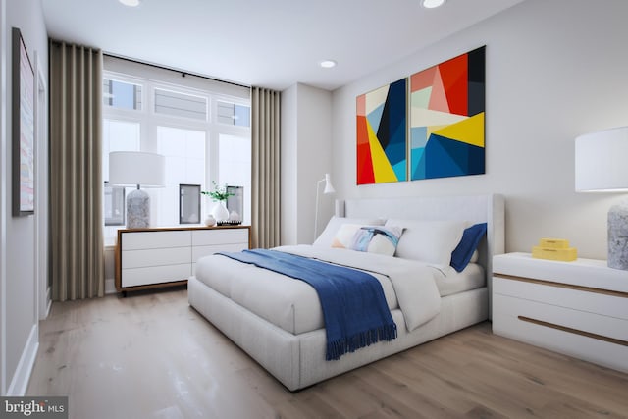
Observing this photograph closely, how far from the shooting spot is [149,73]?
418 centimetres

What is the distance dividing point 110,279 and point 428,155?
12.1 ft

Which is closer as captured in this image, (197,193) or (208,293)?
(208,293)

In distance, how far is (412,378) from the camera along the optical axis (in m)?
1.95

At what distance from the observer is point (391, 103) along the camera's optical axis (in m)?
4.01

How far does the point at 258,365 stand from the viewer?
2.10 meters

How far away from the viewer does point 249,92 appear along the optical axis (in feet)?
16.0

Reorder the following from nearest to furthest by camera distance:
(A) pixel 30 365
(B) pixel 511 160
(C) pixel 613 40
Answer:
(A) pixel 30 365, (C) pixel 613 40, (B) pixel 511 160

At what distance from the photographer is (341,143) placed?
4762 millimetres

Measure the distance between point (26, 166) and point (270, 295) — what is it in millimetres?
1539

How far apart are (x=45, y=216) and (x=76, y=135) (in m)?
0.89

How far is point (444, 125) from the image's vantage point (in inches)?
135

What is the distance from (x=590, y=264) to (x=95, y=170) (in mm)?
4382

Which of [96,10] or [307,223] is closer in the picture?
[96,10]

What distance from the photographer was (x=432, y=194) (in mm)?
3572

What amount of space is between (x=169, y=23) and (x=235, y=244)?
248 cm

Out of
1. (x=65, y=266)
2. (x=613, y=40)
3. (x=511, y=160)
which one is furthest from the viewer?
(x=65, y=266)

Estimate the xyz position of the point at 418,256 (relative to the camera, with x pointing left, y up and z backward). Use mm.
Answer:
(-865, -390, -2895)

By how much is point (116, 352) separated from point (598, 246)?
3.32m

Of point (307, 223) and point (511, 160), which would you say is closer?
point (511, 160)

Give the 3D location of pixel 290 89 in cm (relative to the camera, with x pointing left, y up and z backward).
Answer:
(32, 165, -482)

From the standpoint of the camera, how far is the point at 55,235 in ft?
11.5

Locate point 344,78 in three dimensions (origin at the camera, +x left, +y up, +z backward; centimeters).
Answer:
(-40, 168, -451)
